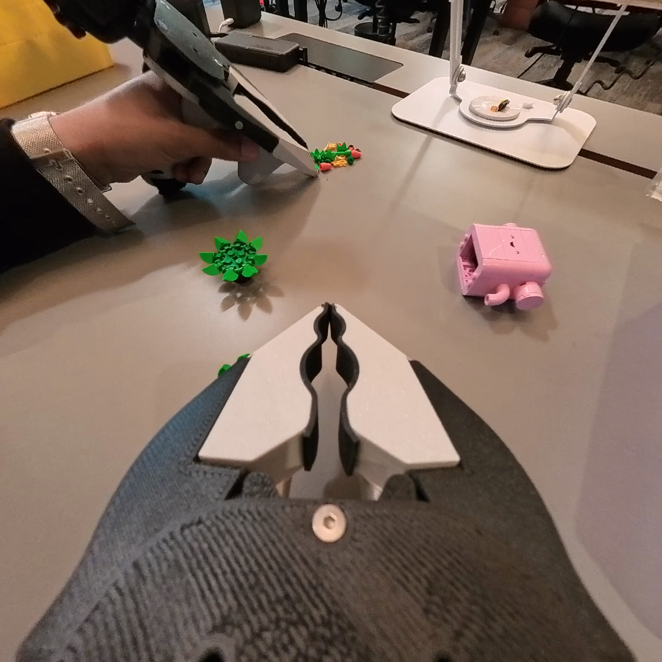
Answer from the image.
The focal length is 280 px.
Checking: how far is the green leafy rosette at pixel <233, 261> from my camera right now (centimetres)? That's 20.6 cm.
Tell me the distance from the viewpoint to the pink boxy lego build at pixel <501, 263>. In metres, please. Roughly 0.185 m.
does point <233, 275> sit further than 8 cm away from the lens Yes.
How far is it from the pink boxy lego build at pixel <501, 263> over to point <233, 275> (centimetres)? approx 18.2 cm
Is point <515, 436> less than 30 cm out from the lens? Yes.
